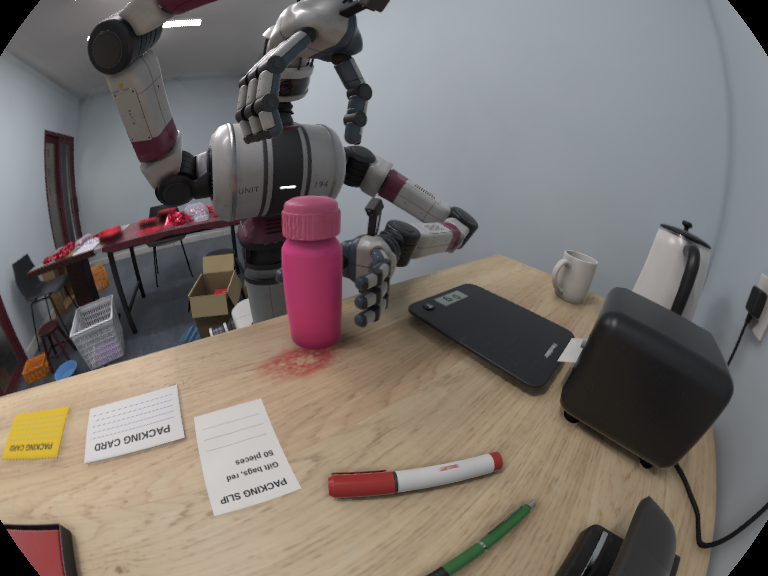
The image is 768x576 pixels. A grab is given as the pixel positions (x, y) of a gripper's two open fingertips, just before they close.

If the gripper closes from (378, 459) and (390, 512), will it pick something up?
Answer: Yes

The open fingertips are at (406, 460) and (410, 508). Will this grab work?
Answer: Yes

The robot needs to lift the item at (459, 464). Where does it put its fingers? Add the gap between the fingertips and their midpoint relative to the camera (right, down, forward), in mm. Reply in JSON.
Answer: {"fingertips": [[413, 461], [424, 503]], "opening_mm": 38, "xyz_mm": [27, 147, 167]}

